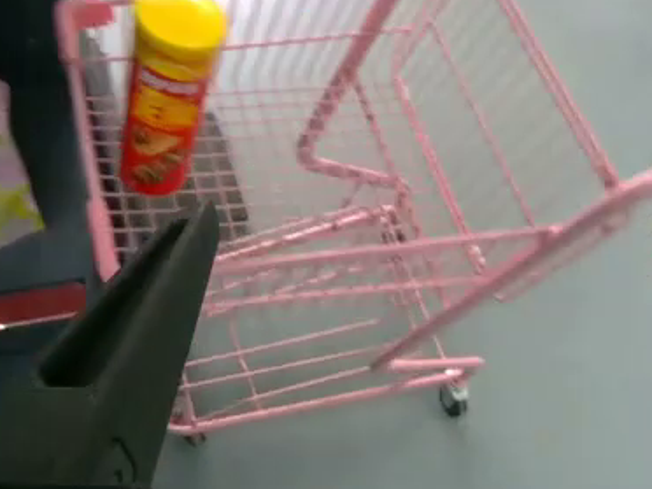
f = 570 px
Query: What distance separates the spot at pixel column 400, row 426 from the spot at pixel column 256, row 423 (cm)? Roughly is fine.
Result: ~28 centimetres
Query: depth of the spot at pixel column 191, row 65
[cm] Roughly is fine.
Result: ~46 centimetres
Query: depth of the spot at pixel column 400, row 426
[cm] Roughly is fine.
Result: ~116 centimetres
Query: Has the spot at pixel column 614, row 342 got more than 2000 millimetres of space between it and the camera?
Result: no
